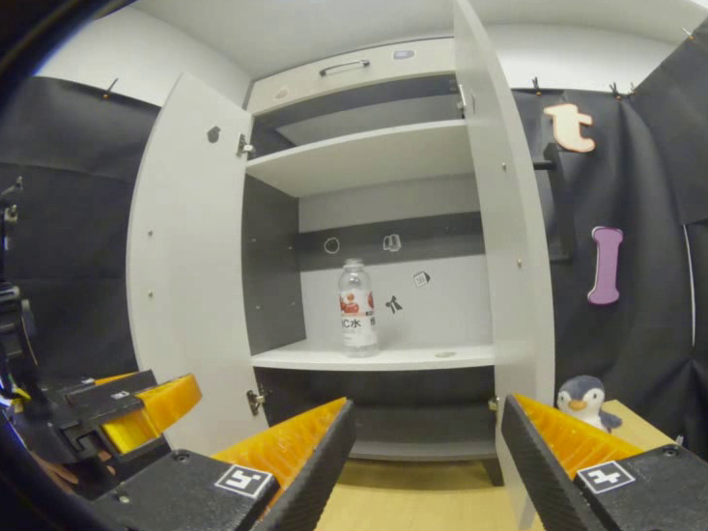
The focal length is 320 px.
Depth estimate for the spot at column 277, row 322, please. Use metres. 0.72 metres
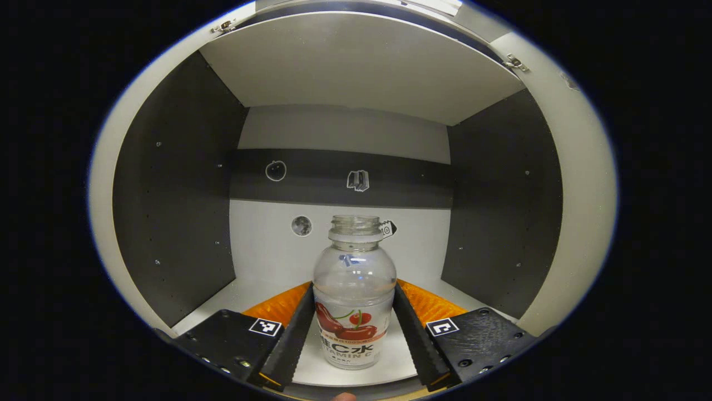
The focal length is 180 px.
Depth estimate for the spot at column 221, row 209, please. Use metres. 0.26 metres
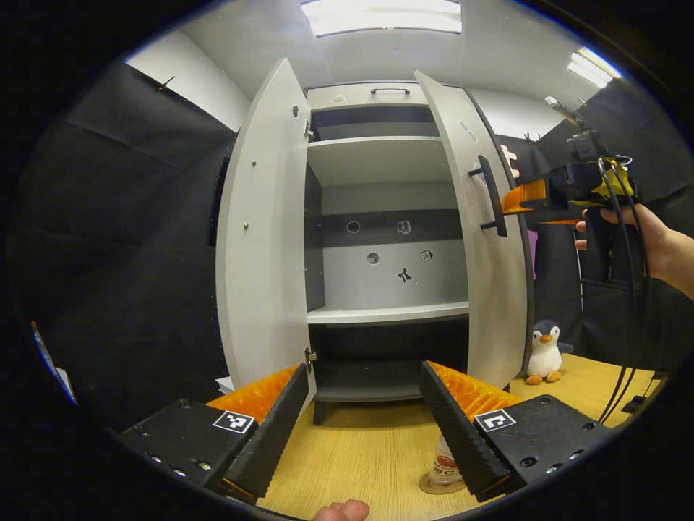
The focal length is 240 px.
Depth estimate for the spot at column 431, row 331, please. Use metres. 0.65 metres
